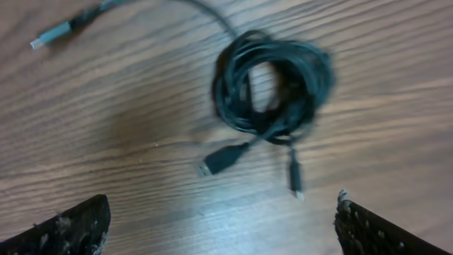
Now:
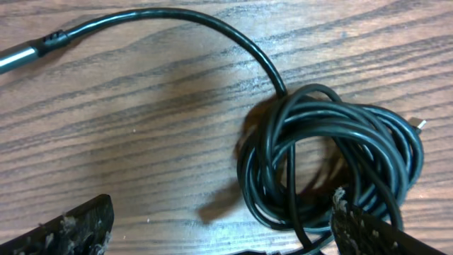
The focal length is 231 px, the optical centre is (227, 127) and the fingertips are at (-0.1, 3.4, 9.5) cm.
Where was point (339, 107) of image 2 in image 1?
[272, 43]
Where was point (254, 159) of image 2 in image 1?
[222, 87]
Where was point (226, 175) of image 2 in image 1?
[207, 105]
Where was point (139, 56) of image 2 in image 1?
[136, 25]
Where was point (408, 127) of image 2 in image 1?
[321, 53]
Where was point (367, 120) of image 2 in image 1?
[291, 50]
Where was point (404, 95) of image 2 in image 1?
[322, 35]
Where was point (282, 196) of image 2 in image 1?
[245, 110]
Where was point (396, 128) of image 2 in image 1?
[312, 54]
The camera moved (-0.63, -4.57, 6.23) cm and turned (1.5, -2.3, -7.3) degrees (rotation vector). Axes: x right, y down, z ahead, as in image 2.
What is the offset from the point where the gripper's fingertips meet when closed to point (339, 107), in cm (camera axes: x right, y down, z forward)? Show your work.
Same point in image 1: (272, 43)
Lens distortion: small
Without the rotation = (272, 43) rotated by (-1.5, 2.3, 7.3) degrees = (291, 56)
Parallax in y = 56 - 107 = -51 px
Pixels from centre = 56 - 127 = -71 px
Depth = (focal length × move down - pixels from centre × move ahead) / parallax = (231 × (-4.57) - (-71) × 6.23) / (-51) = (-1055.67 - (-442.33)) / (-51) = -613.34 / (-51) = 12.0 cm
Right of the camera = (x - centre x) × depth / focal length = (339 - 227) × 12.0 / 231 = 5.8 cm
Down from the camera = (y - centre y) × depth / focal length = (107 - 127) × 12.0 / 231 = -1.0 cm
Offset = (right, down, depth) - fingertips = (5.8, -1.0, 12.0) - (-0.1, 3.4, 9.5) = (5.9, -4.4, 2.5) cm
Between the fingers? no
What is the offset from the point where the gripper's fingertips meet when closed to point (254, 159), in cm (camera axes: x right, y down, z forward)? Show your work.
Same point in image 1: (222, 87)
Lens distortion: small
Without the rotation = (222, 87) rotated by (-1.5, 2.3, 7.3) degrees = (236, 93)
Parallax in y = 93 - 159 = -66 px
Pixels from centre = 93 - 127 = -34 px
Depth = (focal length × move down - pixels from centre × move ahead) / parallax = (231 × (-4.57) - (-34) × 6.23) / (-66) = (-1055.67 - (-211.82)) / (-66) = -843.85 / (-66) = 12.8 cm
Right of the camera = (x - centre x) × depth / focal length = (254 - 227) × 12.8 / 231 = 1.5 cm
Down from the camera = (y - centre y) × depth / focal length = (159 - 127) × 12.8 / 231 = 1.8 cm
Offset = (right, down, depth) - fingertips = (1.5, 1.8, 12.8) - (-0.1, 3.4, 9.5) = (1.6, -1.6, 3.3) cm
Between the fingers? no
